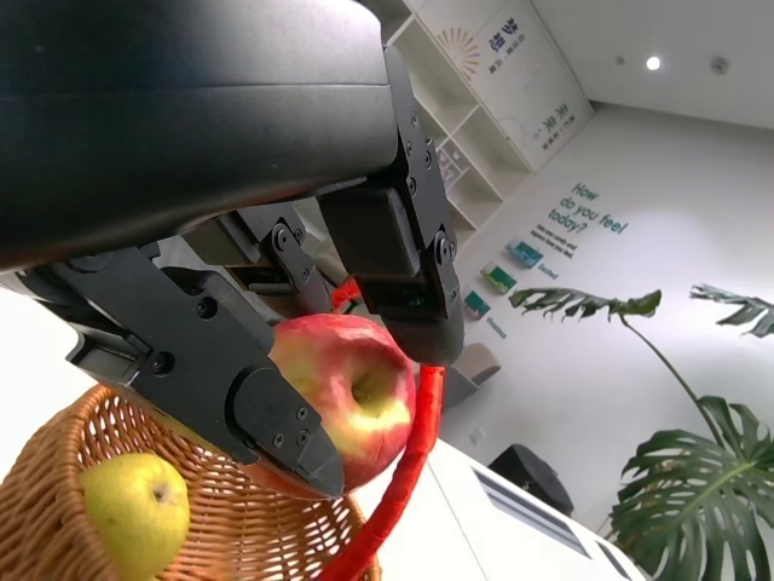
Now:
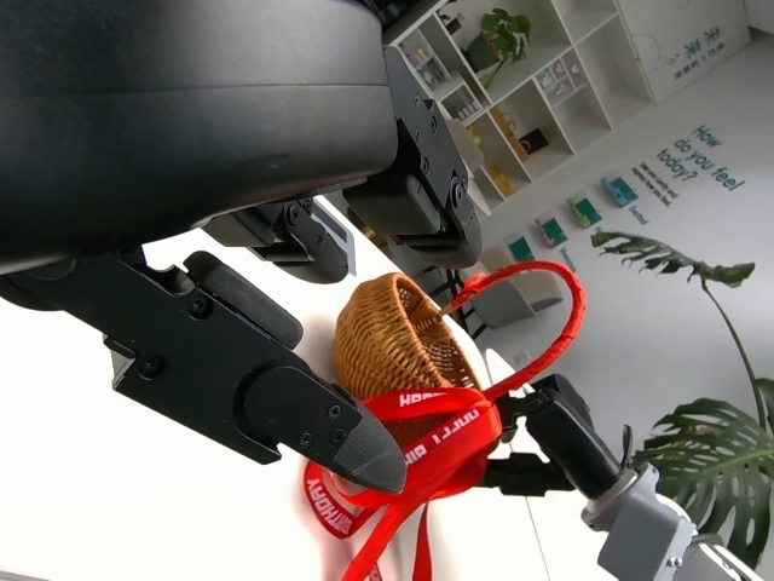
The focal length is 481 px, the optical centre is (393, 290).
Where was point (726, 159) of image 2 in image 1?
[605, 208]
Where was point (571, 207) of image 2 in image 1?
[486, 277]
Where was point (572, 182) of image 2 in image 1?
[481, 254]
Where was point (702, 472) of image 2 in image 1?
[683, 512]
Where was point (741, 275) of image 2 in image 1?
[653, 303]
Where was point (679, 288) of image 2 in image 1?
[601, 330]
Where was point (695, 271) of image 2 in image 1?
[612, 309]
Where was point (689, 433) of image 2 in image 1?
[658, 472]
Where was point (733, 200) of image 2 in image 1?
[623, 241]
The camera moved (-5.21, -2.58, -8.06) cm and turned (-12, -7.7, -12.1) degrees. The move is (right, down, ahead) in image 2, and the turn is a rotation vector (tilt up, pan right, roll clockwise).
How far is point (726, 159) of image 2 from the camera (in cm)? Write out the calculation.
In image 1: (605, 208)
Lens distortion: small
Without the rotation = (605, 208) rotated by (12, 7.7, 12.1) degrees = (727, 150)
Disparity in y = 150 - 159 = -9 px, too small to triangulate
Estimated depth ≈ 306.2 cm
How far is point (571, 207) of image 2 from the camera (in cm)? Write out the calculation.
In image 1: (486, 277)
Lens distortion: small
Without the rotation = (486, 277) rotated by (12, 7.7, 12.1) degrees = (570, 201)
Disparity in y = 201 - 207 = -6 px, too small to triangulate
Estimated depth ≈ 364.8 cm
